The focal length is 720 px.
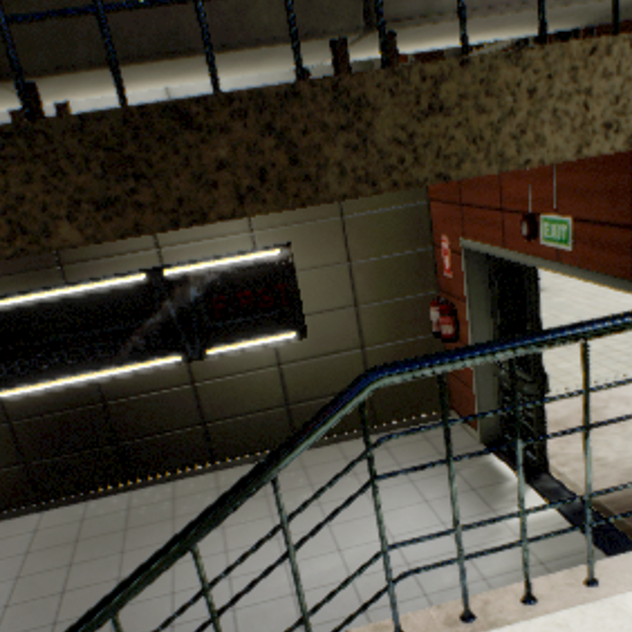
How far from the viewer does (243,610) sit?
18.2 feet

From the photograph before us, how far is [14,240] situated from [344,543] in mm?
5039

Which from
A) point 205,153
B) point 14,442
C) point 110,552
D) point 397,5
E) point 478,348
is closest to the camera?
point 205,153

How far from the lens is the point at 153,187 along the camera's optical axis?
1.97 metres

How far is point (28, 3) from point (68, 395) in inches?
254

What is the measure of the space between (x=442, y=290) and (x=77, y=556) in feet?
16.1

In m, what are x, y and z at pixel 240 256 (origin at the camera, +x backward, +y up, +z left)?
(-8.09, 0.55, 0.78)

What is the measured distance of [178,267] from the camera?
26.2ft

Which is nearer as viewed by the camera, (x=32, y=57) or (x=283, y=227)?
(x=32, y=57)

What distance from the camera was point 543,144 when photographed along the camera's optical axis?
212 centimetres

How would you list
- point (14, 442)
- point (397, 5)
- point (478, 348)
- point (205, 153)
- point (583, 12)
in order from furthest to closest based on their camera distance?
point (14, 442) → point (583, 12) → point (397, 5) → point (478, 348) → point (205, 153)

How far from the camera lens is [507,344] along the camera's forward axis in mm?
2160

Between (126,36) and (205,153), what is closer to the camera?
(205,153)

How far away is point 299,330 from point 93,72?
242 inches

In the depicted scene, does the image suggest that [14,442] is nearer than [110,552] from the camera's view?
No

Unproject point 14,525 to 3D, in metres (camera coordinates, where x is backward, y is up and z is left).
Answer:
(-7.99, -2.40, 3.36)

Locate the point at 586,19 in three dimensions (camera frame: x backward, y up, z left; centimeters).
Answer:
(-288, 106, -102)

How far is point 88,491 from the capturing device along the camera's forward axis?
326 inches

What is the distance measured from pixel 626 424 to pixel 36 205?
729 cm

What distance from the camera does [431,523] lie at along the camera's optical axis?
6389 millimetres

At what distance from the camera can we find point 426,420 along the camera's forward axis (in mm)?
8831

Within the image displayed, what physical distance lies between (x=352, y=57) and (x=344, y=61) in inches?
23.1

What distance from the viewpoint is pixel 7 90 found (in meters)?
2.41
